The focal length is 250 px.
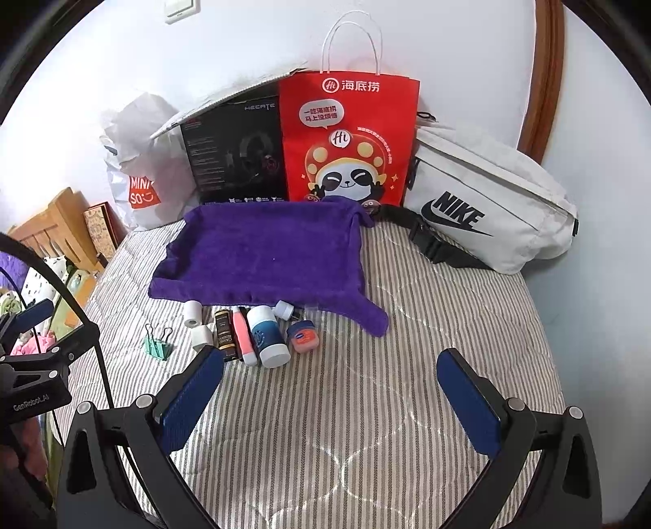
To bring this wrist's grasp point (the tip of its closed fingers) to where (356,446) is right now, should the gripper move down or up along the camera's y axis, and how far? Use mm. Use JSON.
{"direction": "down", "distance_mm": 151}

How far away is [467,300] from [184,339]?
437 millimetres

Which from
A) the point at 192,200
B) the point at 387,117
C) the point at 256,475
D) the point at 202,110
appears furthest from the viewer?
the point at 192,200

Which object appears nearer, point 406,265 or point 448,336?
point 448,336

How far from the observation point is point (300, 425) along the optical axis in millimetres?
246

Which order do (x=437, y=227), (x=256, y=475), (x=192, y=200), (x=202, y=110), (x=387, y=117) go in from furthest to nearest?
(x=192, y=200), (x=437, y=227), (x=387, y=117), (x=202, y=110), (x=256, y=475)

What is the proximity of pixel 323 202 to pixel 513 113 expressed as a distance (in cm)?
50.0

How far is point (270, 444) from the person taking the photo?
0.230 metres

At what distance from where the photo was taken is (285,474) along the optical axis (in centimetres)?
20.7

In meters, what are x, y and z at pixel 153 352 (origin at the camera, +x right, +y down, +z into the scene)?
(-0.262, 0.112, 0.290)

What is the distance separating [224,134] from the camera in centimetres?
38.6

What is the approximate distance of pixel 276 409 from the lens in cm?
25.8

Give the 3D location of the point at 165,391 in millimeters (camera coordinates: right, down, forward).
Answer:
(-57, 40, 66)

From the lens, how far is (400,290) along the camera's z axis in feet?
1.213

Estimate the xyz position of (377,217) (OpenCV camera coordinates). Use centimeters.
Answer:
(9.0, -11.4, 47.0)

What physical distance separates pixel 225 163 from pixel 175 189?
0.417ft

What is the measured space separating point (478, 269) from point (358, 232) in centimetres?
22.9

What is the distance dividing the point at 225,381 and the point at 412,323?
263 mm

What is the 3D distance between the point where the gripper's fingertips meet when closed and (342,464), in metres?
0.190

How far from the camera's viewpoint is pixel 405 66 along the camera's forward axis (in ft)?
1.109

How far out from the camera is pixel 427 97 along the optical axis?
0.381 m

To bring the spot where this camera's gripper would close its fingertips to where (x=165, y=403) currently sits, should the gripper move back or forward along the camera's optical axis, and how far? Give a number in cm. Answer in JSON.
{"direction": "back", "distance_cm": 6.8}

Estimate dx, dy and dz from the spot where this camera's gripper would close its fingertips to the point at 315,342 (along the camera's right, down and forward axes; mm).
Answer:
(-19, 45, 175)

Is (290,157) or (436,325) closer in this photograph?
(436,325)

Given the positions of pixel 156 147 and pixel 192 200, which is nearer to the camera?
pixel 156 147

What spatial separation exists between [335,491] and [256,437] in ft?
0.357

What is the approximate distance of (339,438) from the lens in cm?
23.7
